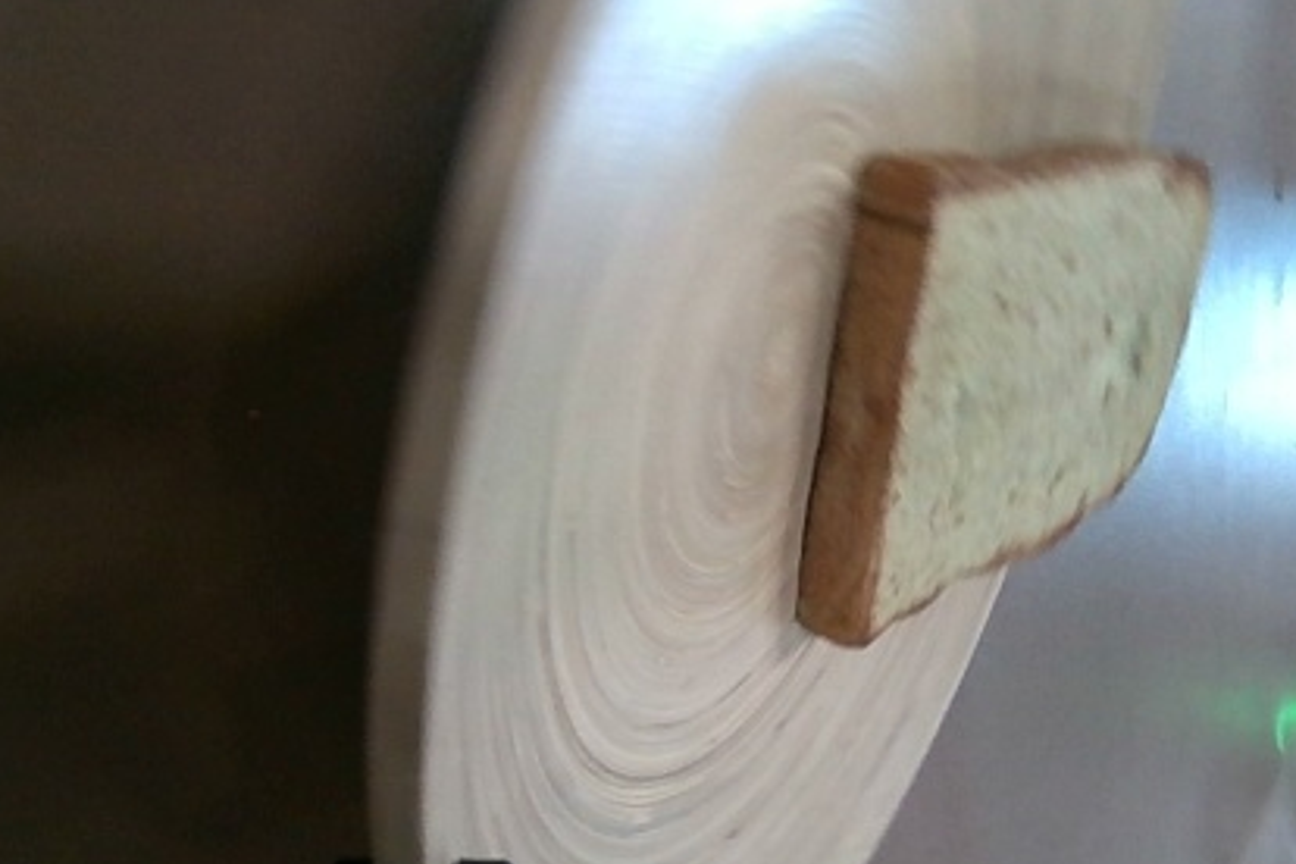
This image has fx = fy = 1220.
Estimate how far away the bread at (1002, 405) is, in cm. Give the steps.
Physical size ≈ 10.8 cm
Edge pixels: (977, 571), (1041, 151)
Size in pixels = √((1041 − 977)² + (571 − 151)²) = 425 px
Depth = focal length × physical size / size in pixels = 1220 × 10.8 / 425 = 31.0 cm
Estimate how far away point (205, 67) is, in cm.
18.3
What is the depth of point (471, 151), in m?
0.225
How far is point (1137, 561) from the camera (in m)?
0.576
